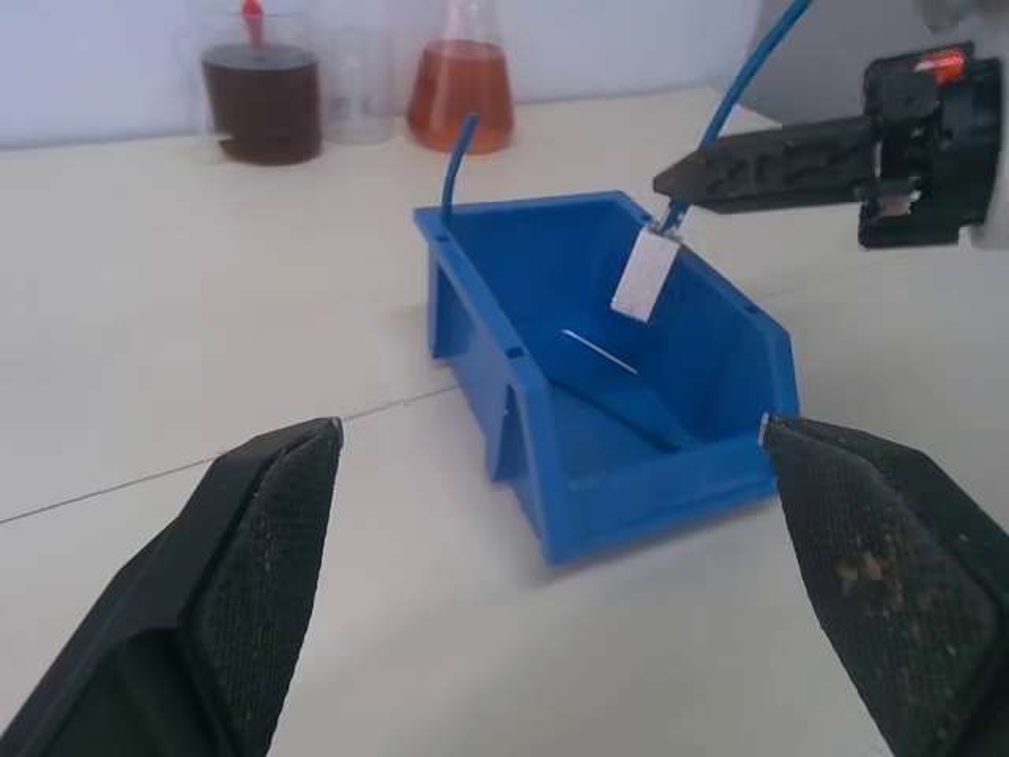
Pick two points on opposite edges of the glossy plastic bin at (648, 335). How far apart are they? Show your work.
Real size ≈ 13.6 cm
Opposite edges: (466, 394), (751, 302)
Apparent size = √((751 - 466)² + (394 - 302)²) = 299 px
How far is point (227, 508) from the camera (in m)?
0.07
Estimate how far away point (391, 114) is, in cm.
58.8
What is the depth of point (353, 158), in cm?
54.2
